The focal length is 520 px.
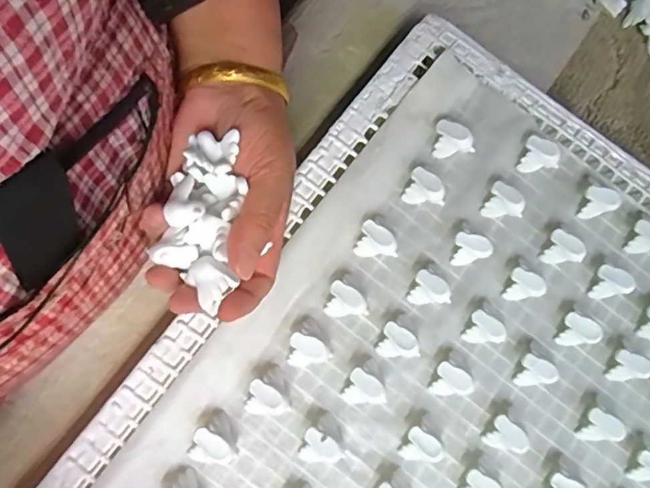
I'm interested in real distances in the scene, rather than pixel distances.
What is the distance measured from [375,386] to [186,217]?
0.509ft

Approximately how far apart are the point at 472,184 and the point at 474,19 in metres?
0.187

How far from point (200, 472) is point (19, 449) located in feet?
0.463

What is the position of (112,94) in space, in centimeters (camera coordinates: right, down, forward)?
(-9.9, -7.0, 24.2)

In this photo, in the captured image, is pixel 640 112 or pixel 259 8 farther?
pixel 640 112

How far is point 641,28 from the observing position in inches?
19.01

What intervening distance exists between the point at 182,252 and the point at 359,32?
0.272 m

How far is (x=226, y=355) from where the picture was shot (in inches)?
13.14

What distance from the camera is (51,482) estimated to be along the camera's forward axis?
30.5 cm

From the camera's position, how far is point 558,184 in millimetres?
382

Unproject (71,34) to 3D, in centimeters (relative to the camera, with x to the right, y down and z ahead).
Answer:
(-8.6, -7.1, 17.6)

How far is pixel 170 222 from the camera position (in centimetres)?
28.5

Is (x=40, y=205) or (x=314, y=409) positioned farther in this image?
(x=314, y=409)

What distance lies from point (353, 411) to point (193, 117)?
0.212 m

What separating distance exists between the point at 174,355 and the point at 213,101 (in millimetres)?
159

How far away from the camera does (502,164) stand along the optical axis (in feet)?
1.236

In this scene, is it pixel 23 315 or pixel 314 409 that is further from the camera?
pixel 314 409

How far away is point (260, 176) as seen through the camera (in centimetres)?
28.8

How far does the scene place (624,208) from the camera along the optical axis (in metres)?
0.382

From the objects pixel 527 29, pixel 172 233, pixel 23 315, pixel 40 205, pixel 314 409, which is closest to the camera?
pixel 40 205

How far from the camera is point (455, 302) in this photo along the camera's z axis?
358mm

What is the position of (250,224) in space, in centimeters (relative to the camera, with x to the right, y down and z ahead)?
(-4.0, -1.0, 27.9)

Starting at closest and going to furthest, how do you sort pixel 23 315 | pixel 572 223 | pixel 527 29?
1. pixel 23 315
2. pixel 572 223
3. pixel 527 29
